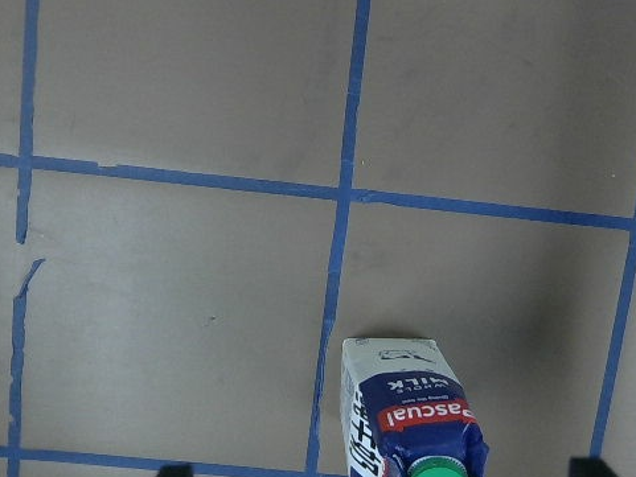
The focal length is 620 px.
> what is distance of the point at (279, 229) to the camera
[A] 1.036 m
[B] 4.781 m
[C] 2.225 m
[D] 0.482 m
[D]
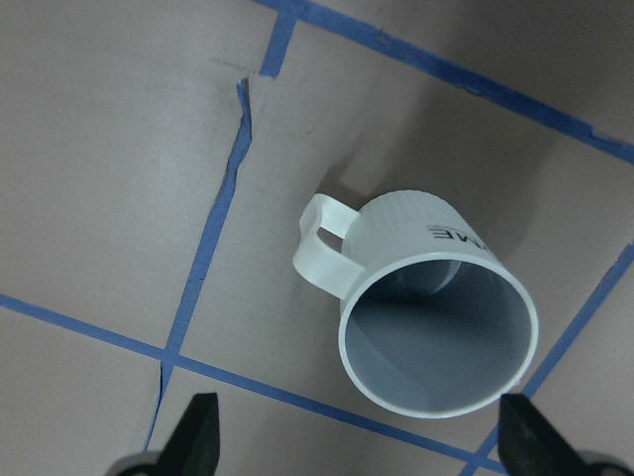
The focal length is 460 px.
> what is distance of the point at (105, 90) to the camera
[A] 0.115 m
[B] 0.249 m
[B]
